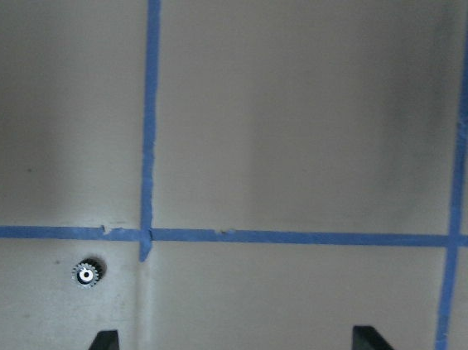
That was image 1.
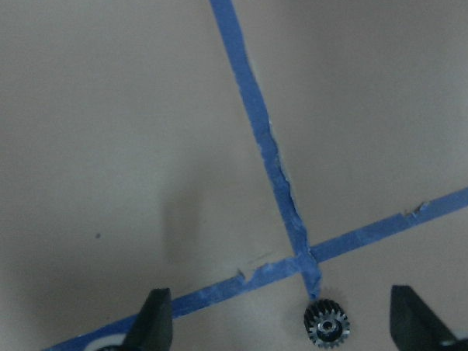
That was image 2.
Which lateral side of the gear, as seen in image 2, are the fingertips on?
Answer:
Left.
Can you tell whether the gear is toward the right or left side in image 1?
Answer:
Left.
